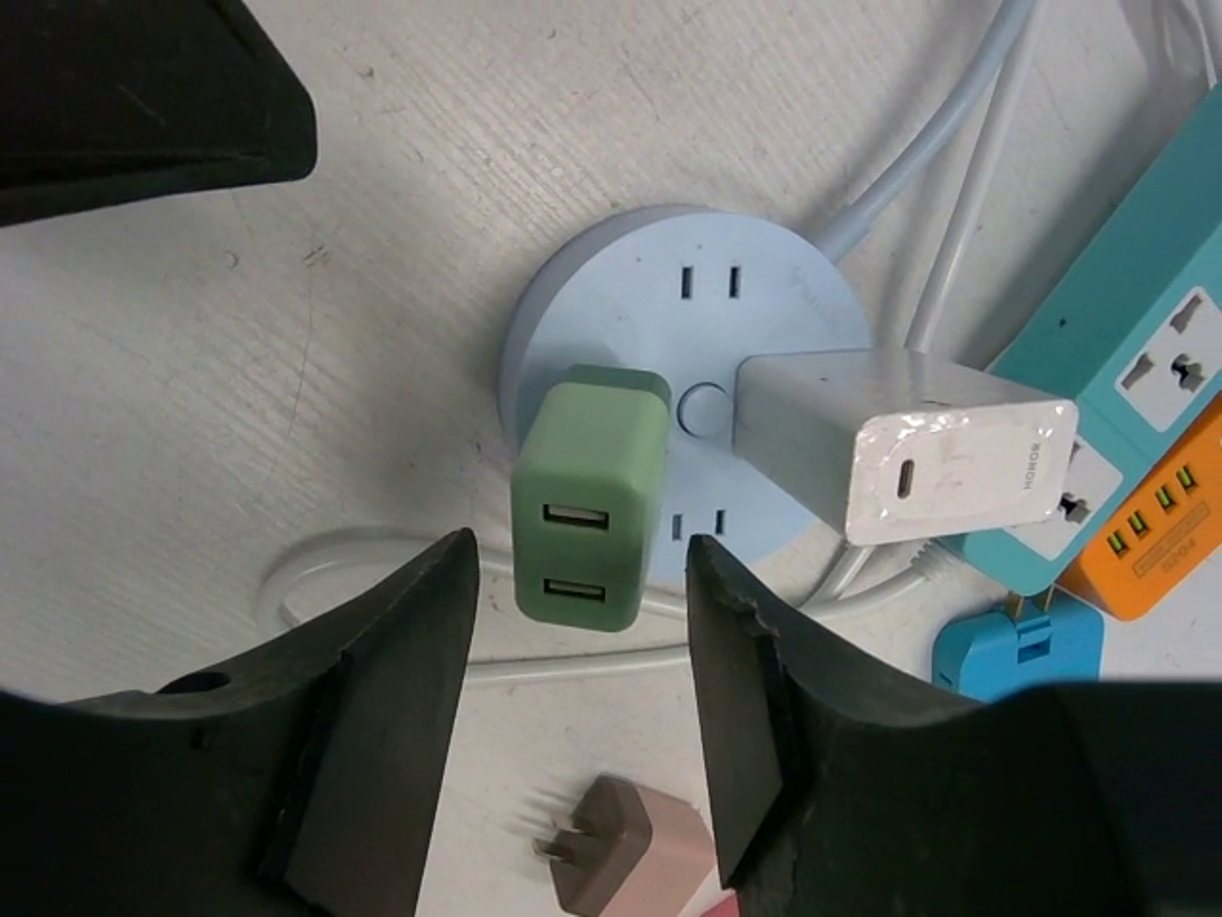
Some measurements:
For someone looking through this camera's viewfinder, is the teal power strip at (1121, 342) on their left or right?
right

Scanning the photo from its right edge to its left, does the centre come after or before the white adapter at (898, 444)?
after

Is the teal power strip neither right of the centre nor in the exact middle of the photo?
no

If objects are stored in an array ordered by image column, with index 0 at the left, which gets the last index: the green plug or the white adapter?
the white adapter

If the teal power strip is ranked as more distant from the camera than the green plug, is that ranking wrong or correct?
correct

